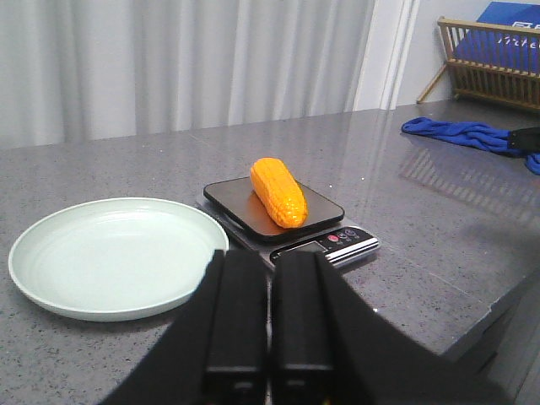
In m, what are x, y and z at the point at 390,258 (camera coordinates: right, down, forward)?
(0.136, 0.085, 0.472)

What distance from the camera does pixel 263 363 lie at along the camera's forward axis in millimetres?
75

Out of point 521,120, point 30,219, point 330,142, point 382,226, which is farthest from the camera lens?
point 521,120

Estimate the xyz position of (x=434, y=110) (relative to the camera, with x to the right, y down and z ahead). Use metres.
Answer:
(0.491, -0.218, 1.245)

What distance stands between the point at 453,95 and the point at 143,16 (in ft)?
3.747

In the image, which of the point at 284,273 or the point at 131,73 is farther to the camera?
the point at 131,73

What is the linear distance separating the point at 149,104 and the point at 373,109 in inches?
26.09

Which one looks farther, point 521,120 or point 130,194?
point 521,120

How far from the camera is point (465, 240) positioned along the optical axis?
1.744 ft

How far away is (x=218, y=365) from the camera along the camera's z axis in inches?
2.84

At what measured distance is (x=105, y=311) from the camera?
1.031 ft

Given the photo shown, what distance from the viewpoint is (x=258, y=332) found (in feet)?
0.265

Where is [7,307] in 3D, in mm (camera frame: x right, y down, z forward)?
(-218, 103, 346)

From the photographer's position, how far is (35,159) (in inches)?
25.12

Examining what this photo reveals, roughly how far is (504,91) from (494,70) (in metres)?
0.088

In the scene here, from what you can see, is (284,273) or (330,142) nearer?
(284,273)

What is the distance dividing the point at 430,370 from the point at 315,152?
0.738 m

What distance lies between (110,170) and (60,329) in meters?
0.337

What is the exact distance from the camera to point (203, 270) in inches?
15.88

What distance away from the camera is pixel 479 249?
51.5cm

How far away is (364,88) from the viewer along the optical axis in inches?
45.28

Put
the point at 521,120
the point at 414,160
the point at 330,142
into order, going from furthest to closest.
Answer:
1. the point at 521,120
2. the point at 330,142
3. the point at 414,160

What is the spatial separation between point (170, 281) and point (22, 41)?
1.555ft
